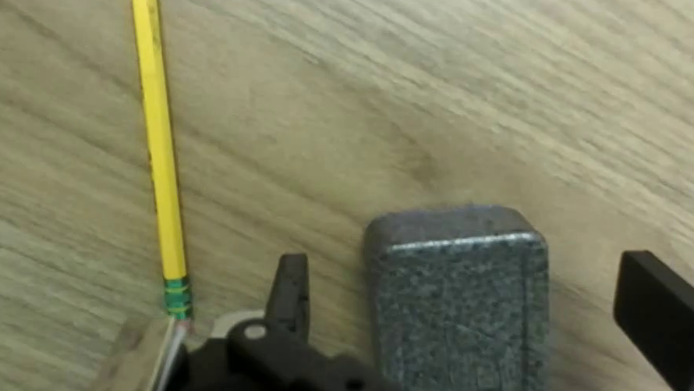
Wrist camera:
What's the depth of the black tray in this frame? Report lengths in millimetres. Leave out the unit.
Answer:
can't see any black tray
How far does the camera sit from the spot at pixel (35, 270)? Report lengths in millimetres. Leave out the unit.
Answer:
198
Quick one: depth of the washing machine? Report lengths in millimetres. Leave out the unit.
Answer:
not in frame
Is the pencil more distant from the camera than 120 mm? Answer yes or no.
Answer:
yes
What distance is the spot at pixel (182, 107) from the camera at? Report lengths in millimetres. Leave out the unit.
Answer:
185
